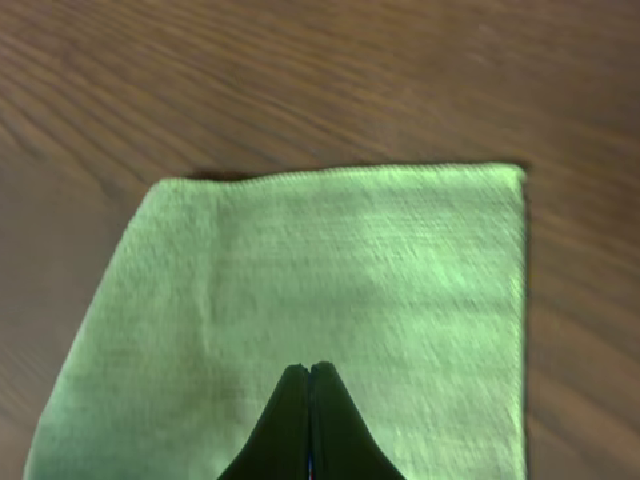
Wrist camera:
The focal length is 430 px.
[INFO] greater camera distance (the surface at 260,356, the surface at 584,271): surface at 260,356
[INFO] the surface at 388,163 distance from lens (cm): 20.8
[INFO] distance camera to the surface at 166,400 (cm): 25.0
[INFO] distance camera to the surface at 410,30 (cm): 20.3
[INFO] lens-to-surface at 606,322 distance (cm): 17.9
[INFO] Euclidean distance the surface at 584,271 to the surface at 578,139 (cm): 5.4
[INFO] the surface at 578,139 observed depth (cm): 18.1
